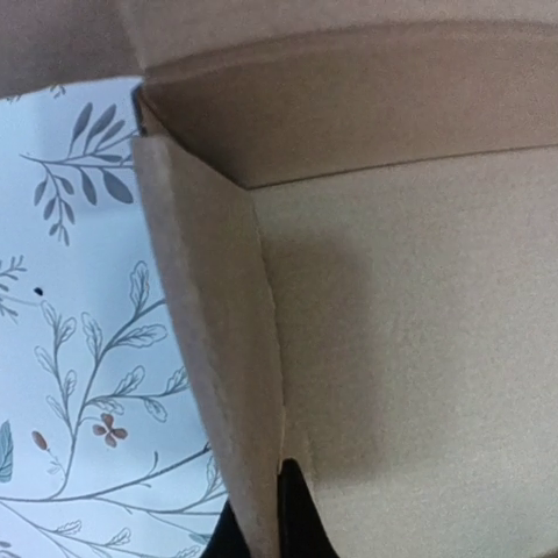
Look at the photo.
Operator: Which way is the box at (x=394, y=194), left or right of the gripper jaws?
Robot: right
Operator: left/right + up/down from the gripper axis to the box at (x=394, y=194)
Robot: 1.2 inches right; 2.6 inches up
